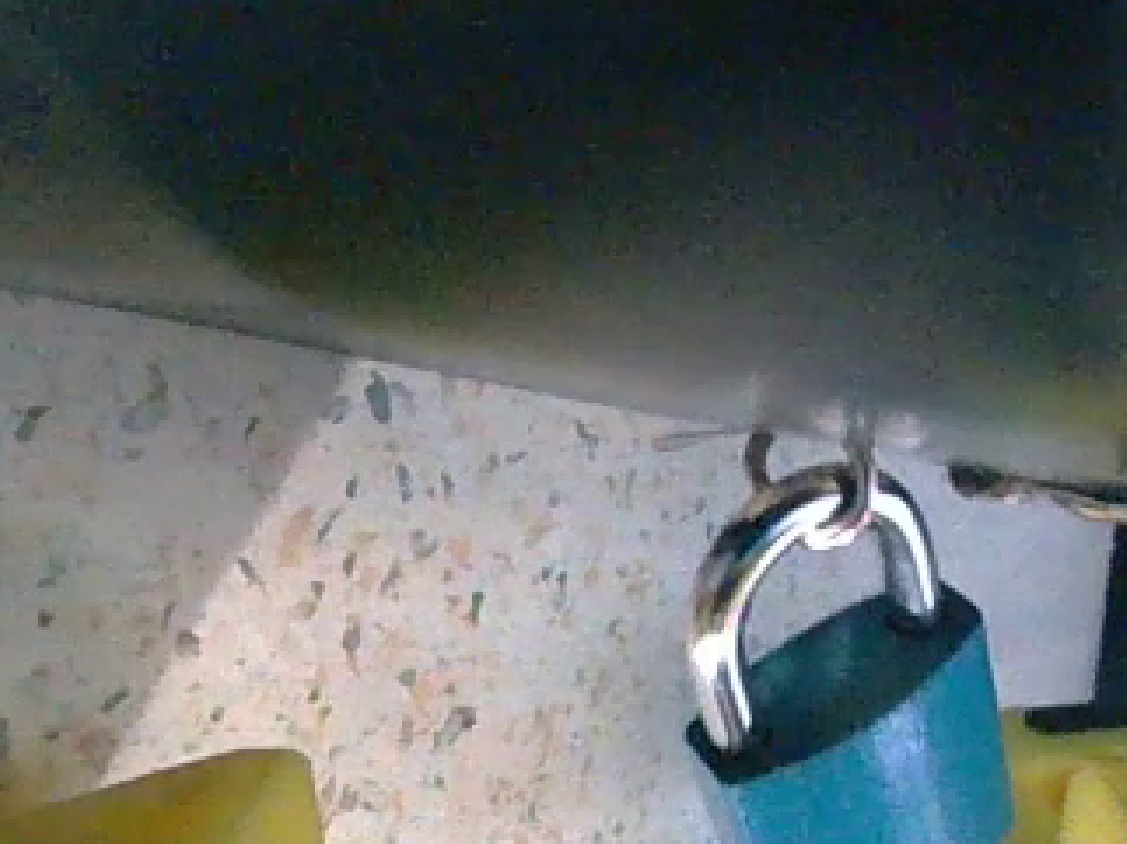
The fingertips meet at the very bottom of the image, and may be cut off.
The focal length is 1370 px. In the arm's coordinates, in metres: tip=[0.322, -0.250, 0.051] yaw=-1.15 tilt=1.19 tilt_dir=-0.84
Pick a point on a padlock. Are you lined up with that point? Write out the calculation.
Padlock: at (852, 754)
Where the gripper would land if lowered vertically: (233, 714)
Gap right in the image ≈ 0.013 m
Gap up in the image ≈ 0.001 m
Image right, in the arm's axes = (cos(yaw), sin(yaw)) = (cos(-1.15), sin(-1.15)) = (0.408, -0.913)
Image up, in the arm's axes = (-sin(yaw), cos(yaw)) = (0.913, 0.408)
Move = gap right * image right + gap up * image up = 0.013 * (0.408, -0.913) + 0.001 * (0.913, 0.408) = (0.006, -0.011) m
Goal = tip + move = (0.322, -0.250) + (0.006, -0.011) = (0.328, -0.261) m
Distance to move = sqrt(0.006^2 + (-0.011)^2) = 0.013 m
Lined up (within 0.02 m)? 0.013 < 0.02, so yes
